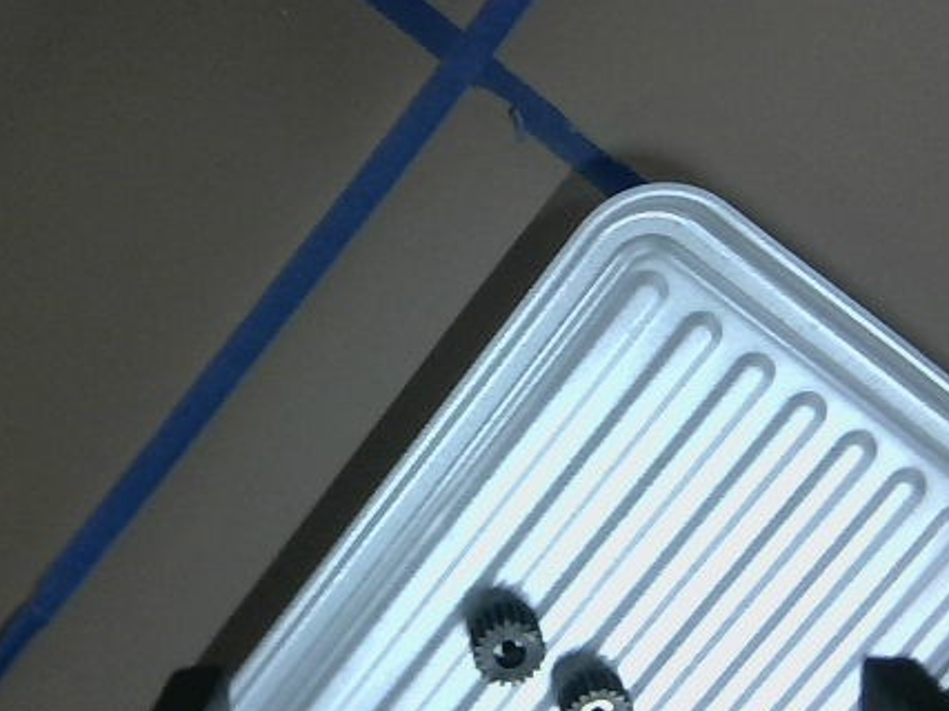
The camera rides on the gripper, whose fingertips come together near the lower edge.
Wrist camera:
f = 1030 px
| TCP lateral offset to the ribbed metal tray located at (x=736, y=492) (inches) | right by 3 |
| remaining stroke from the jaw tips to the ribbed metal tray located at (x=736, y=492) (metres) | 0.14 |
